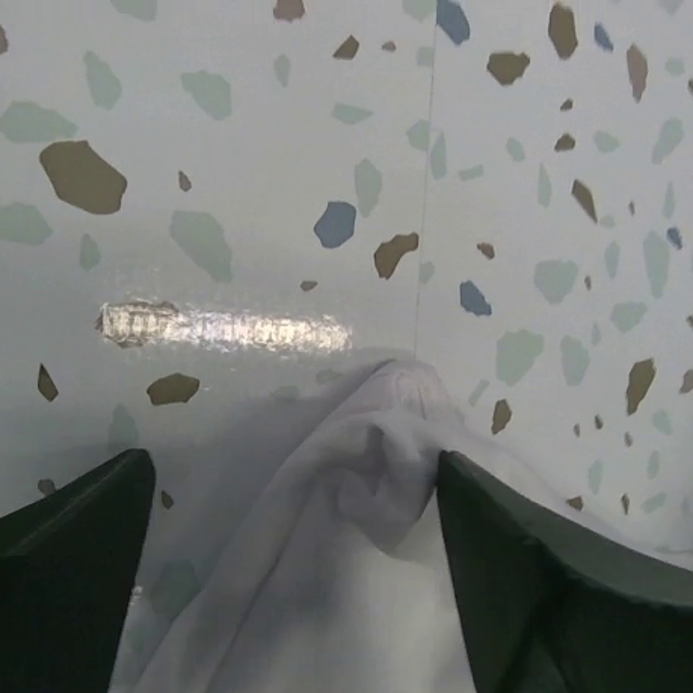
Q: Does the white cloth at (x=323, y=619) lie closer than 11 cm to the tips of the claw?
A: Yes
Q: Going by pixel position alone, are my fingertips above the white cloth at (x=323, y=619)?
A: Yes
